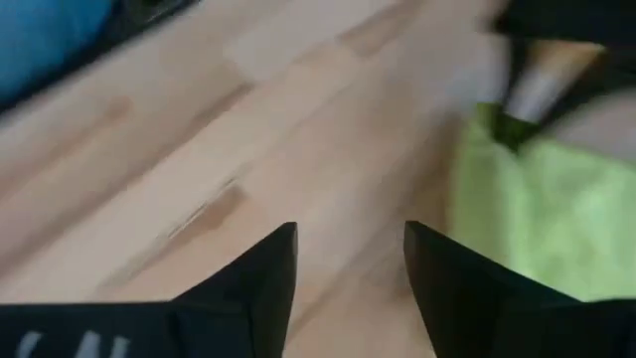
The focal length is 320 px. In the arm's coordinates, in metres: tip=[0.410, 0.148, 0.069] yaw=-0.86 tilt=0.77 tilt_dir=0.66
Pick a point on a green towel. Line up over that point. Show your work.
Green towel: at (544, 205)
Going straight down, the gripper lands at: (333, 268)
Gap right in the image ≈ 0.127 m
Gap up in the image ≈ 0.037 m
Image right, in the arm's axes = (cos(yaw), sin(yaw)) = (cos(-0.86), sin(-0.86)) = (0.652, -0.758)
Image up, in the arm's axes = (-sin(yaw), cos(yaw)) = (0.758, 0.652)
Move = gap right * image right + gap up * image up = 0.127 * (0.652, -0.758) + 0.037 * (0.758, 0.652) = (0.111, -0.072) m
Target = tip + move = (0.410, 0.148) + (0.111, -0.072) = (0.521, 0.076) m
Length of the move = sqrt(0.111^2 + (-0.072)^2) = 0.132 m
Lined up before moving (within 0.02 m)? 0.132 >= 0.02, so no
